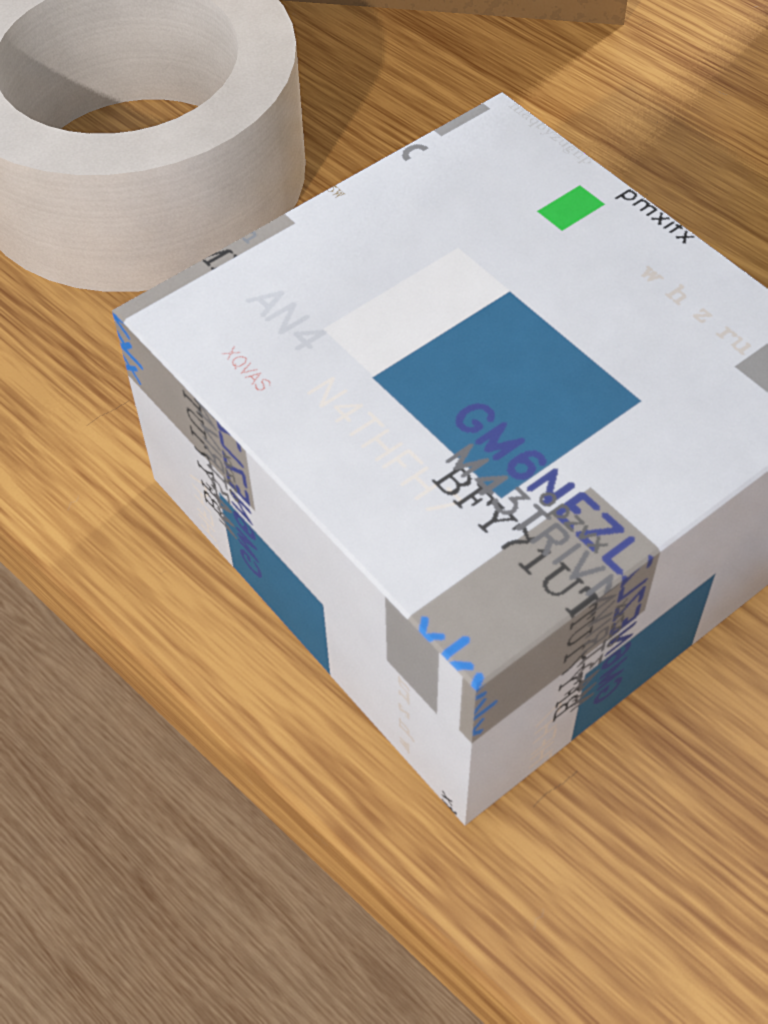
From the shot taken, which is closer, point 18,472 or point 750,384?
point 750,384

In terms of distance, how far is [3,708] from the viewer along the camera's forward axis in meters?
1.396

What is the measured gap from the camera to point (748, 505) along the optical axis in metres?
0.319

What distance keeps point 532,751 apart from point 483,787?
0.016m

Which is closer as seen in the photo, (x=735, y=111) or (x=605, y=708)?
(x=605, y=708)

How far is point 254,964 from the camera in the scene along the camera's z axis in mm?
1247

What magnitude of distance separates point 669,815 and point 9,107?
0.917ft

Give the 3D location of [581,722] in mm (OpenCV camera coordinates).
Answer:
(49, 52, 346)

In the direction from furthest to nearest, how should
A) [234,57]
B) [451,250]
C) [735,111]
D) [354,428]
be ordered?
[735,111]
[234,57]
[451,250]
[354,428]

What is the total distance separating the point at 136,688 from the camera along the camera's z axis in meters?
0.390

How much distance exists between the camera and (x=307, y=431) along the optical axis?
319 millimetres

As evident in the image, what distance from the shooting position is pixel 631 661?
1.114 ft

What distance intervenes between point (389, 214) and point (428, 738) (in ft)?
0.439

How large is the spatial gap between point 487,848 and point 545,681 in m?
0.054

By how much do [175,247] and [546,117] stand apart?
0.145m

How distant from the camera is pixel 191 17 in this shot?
46.3 cm

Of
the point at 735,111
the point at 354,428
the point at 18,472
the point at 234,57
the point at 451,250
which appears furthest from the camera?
the point at 735,111

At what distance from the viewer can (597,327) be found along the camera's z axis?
13.22 inches

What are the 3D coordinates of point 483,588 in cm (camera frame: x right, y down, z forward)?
(2.1, 1.6, 29.4)

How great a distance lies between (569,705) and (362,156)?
0.751 ft

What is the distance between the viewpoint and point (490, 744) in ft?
1.017

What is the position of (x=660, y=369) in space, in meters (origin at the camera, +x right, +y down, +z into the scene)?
(0.065, -0.033, 0.328)
